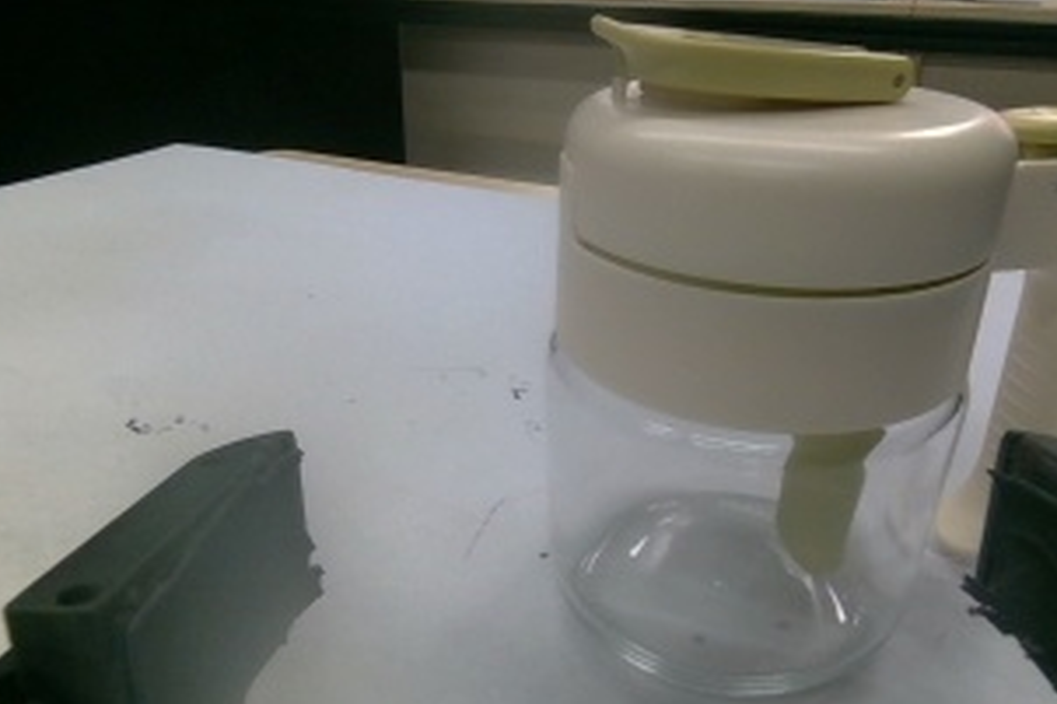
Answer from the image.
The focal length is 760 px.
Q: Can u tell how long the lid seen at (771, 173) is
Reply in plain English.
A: The true length of the lid seen at (771, 173), not its pixel size, is 70 millimetres.
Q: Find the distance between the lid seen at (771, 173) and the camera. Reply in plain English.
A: The lid seen at (771, 173) sits 109 millimetres from the camera.
